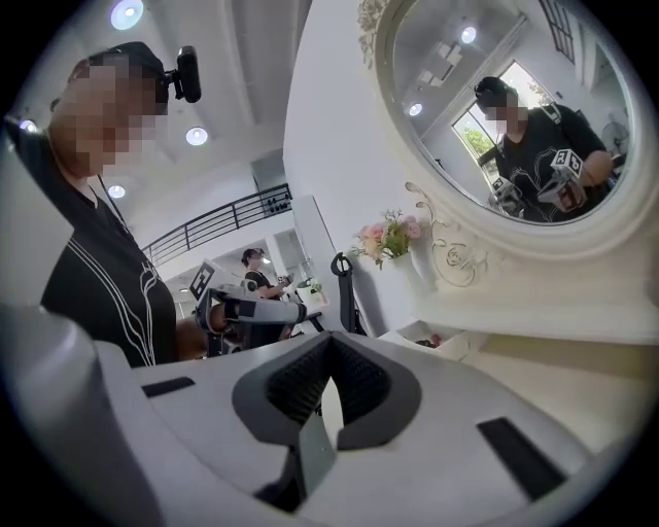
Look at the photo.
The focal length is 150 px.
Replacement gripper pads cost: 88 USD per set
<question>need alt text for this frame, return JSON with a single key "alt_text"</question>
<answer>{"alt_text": "Fisheye view over a gripper's dark jaws, with a person in a black cap and shirt on the left and a white vanity on the right."}</answer>
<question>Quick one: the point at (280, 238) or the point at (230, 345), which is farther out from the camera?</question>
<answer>Probably the point at (280, 238).</answer>
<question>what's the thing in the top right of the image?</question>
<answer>It's a round mirror in an ornate white frame.</answer>
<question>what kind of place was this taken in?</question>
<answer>It's a bright indoor room with white walls and a railed upper level.</answer>
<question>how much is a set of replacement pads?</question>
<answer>A set of replacement gripper pads costs 88 USD.</answer>
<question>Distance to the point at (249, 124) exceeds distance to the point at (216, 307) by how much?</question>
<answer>Depth difference is 10.6 ft.</answer>
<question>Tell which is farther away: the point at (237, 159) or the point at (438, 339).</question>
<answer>The point at (237, 159) sits farther back.</answer>
